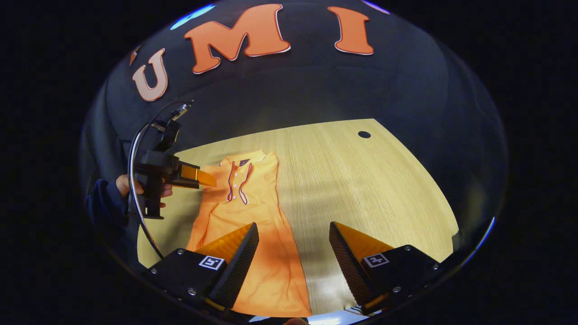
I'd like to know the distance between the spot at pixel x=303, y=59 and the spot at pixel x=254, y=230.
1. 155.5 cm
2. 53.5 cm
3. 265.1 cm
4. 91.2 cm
2.
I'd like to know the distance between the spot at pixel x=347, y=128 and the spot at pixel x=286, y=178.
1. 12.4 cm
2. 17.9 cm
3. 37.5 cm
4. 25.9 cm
3.
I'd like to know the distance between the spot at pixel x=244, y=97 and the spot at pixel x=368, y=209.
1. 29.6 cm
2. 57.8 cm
2.
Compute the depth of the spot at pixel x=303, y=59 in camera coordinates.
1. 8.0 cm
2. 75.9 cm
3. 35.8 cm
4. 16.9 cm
3.
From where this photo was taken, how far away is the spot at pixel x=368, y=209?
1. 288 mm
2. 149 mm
1.
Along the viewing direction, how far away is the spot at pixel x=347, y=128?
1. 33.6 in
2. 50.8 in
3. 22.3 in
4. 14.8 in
3.
